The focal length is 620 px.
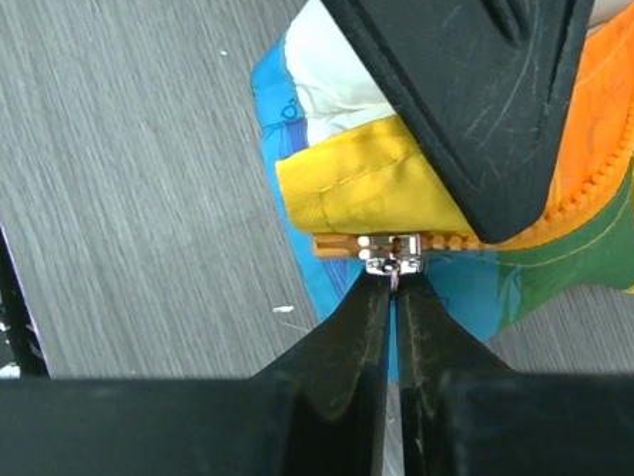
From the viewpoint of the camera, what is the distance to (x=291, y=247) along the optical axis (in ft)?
0.865

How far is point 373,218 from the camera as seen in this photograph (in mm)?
115

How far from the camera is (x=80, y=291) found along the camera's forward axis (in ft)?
0.874

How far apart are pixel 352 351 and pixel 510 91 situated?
0.166 ft

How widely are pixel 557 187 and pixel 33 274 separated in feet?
0.720

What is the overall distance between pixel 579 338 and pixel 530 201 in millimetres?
176

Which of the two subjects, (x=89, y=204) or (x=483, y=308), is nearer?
(x=483, y=308)

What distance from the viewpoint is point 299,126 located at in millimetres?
256

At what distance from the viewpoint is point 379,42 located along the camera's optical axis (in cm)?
9.7

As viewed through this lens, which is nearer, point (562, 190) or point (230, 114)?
point (562, 190)

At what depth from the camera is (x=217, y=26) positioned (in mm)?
266

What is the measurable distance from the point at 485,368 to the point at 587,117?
0.224 ft

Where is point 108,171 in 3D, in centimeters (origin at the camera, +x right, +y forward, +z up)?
(-8.4, 26.7, 2.8)

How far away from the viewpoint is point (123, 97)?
0.267 m

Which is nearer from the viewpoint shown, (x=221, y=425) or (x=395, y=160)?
(x=221, y=425)

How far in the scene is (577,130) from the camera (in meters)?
0.122

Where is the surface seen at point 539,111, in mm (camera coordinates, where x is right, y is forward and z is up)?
(39, 102, 22)

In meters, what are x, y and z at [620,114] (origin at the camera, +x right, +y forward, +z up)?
(0.070, 0.132, 0.028)

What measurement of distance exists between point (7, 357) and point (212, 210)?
9.9cm

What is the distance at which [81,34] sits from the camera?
0.880 feet

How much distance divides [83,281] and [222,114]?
8.9 cm

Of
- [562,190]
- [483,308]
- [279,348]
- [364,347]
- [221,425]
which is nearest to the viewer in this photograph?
[221,425]

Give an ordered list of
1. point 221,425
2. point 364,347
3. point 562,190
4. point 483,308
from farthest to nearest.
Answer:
point 483,308 → point 562,190 → point 364,347 → point 221,425
